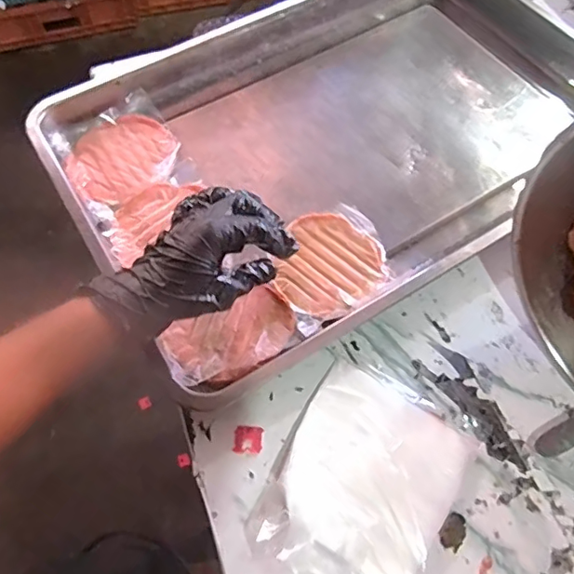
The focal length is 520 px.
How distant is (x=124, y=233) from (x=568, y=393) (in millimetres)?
429

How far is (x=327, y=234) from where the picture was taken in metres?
0.516

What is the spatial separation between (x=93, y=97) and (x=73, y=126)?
1.56 inches

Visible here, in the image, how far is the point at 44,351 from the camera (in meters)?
0.361

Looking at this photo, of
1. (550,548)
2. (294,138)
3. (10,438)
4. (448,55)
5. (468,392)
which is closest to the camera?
(10,438)

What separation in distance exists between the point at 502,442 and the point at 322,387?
0.153 meters

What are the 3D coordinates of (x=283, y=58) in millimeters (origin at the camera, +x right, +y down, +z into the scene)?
(-5, -291, 660)

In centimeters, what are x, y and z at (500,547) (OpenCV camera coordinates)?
(15.9, 19.5, 40.0)

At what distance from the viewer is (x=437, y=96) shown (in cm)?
62.2

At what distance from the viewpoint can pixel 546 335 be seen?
47.3 cm

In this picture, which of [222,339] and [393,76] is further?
[393,76]

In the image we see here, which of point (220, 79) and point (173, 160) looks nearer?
point (173, 160)

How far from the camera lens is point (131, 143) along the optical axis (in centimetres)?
56.0

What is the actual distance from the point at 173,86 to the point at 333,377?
39.2cm

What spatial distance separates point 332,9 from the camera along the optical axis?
66.7 centimetres

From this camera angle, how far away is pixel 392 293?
0.455 metres

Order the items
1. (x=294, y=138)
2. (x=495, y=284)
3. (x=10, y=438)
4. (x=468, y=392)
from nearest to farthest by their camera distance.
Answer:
(x=10, y=438)
(x=468, y=392)
(x=495, y=284)
(x=294, y=138)

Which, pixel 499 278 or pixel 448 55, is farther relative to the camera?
pixel 448 55

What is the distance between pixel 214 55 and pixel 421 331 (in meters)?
0.404

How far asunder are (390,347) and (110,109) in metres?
0.404

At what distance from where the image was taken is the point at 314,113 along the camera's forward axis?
60.6cm

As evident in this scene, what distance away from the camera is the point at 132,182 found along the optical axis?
53.8 cm

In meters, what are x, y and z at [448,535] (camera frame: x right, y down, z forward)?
(0.123, 0.189, 0.406)
